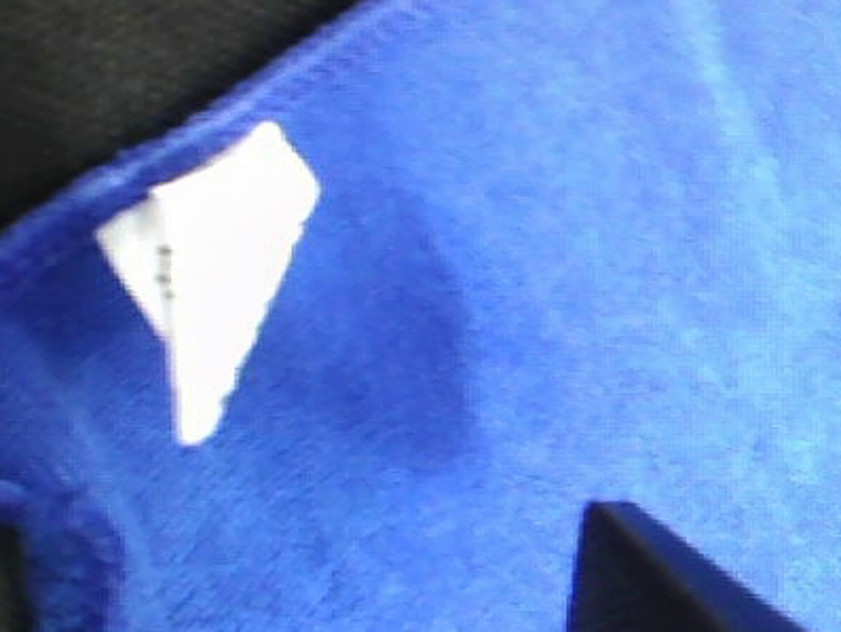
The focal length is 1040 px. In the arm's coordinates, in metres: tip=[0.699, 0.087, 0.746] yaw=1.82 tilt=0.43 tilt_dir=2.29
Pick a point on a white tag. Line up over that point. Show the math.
White tag: at (210, 267)
Spot straight below the gripper: (253, 538)
Offset right in the picture: about -0.007 m
Offset up in the picture: about 0.035 m
Picture right, in the arm's axes = (cos(yaw), sin(yaw)) = (cos(1.82), sin(1.82)) = (-0.247, 0.969)
Picture up, in the arm's axes = (-sin(yaw), cos(yaw)) = (-0.969, -0.247)
Move = offset right * picture right + offset up * picture up = -0.007 * (-0.247, 0.969) + 0.035 * (-0.969, -0.247) = (-0.032, -0.015) m
New position = tip + move = (0.699, 0.087) + (-0.032, -0.015) = (0.667, 0.072) m
Length of the move = sqrt((-0.032)^2 + (-0.015)^2) = 0.035 m
Already lined up (within 0.02 m)? 0.035 >= 0.02, so no
